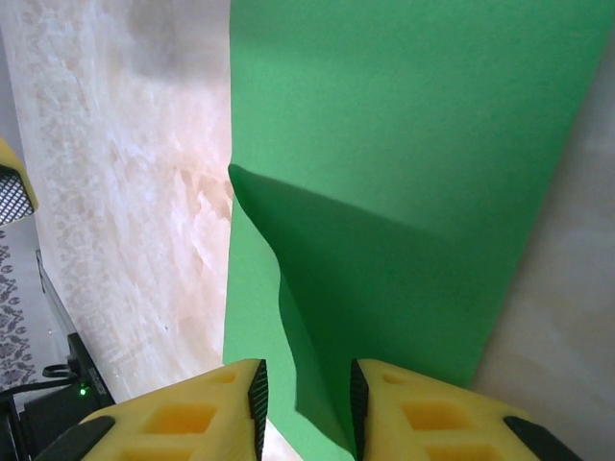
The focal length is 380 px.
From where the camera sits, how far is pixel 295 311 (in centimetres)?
12.5

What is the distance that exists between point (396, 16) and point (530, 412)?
0.281ft

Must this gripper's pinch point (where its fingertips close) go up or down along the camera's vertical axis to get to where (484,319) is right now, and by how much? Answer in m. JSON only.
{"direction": "up", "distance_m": 0.018}

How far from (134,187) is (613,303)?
21.9cm

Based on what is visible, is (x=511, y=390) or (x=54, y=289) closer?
(x=511, y=390)

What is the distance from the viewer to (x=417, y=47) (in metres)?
0.076

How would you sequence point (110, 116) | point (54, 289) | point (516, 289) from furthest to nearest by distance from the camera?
point (54, 289) > point (110, 116) > point (516, 289)

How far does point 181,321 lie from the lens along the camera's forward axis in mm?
203

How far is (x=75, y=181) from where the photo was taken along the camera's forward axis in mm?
319

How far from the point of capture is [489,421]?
62 millimetres

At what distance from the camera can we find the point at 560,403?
2.80 inches

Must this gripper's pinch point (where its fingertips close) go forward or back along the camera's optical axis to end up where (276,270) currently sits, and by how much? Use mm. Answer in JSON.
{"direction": "forward", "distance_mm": 36}

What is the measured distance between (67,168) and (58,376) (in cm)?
25.1

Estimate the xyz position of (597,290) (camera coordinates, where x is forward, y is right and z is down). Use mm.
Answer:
(63, 49, 9)

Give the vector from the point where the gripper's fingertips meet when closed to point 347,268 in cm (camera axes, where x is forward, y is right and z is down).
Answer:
(1.0, 1.0, -2.6)

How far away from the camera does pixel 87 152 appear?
0.272 m

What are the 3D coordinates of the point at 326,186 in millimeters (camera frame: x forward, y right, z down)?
(103, 5, -13)

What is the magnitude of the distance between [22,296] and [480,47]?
0.749 meters

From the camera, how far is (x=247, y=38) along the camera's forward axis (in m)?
0.116

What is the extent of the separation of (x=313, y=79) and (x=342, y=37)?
13mm

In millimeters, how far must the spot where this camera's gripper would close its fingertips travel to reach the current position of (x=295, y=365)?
40

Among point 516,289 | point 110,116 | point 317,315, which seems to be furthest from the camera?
point 110,116

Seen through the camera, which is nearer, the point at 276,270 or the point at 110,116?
the point at 276,270

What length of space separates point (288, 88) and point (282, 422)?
121 millimetres

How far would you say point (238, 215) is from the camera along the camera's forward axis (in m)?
0.140

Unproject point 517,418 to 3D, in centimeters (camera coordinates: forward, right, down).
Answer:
(6.2, 3.5, 3.1)
